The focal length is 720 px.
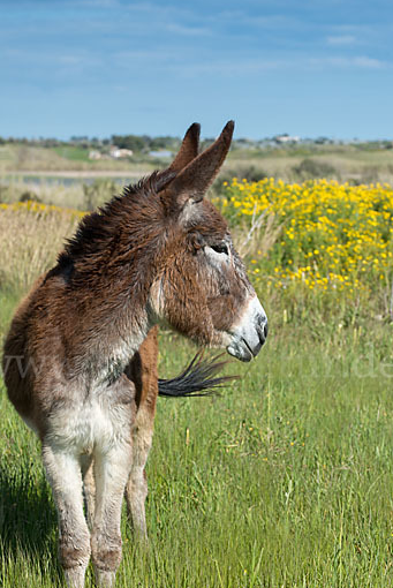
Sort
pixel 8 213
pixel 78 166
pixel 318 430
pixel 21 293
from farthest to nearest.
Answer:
pixel 78 166 → pixel 8 213 → pixel 21 293 → pixel 318 430

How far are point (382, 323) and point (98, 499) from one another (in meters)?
5.96

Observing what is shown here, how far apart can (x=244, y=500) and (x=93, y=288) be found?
68.7 inches

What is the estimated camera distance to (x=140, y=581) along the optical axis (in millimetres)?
3261

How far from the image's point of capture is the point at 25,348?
336 centimetres

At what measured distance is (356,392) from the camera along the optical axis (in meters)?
6.11

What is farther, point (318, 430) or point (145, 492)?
point (318, 430)

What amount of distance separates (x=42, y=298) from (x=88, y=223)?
42 cm

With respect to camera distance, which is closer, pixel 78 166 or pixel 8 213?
pixel 8 213

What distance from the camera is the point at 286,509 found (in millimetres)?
3881

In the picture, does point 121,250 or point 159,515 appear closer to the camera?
point 121,250

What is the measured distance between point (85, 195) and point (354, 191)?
38.5 feet

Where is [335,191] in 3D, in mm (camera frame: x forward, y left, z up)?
(12203, -2370, 1734)

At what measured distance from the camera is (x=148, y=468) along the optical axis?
4647 mm

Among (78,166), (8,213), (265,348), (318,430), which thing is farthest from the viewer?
(78,166)

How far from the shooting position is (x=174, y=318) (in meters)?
3.10

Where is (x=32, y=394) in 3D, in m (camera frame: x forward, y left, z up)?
(3.25, 0.74, -0.46)

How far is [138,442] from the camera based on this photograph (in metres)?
4.04

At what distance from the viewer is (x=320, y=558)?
3340 millimetres

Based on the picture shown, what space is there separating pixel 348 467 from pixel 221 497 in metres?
0.89

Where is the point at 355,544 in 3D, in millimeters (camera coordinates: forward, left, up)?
(3731, -827, -1303)

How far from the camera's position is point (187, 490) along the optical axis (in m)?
4.40

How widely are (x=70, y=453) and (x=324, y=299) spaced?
622 cm
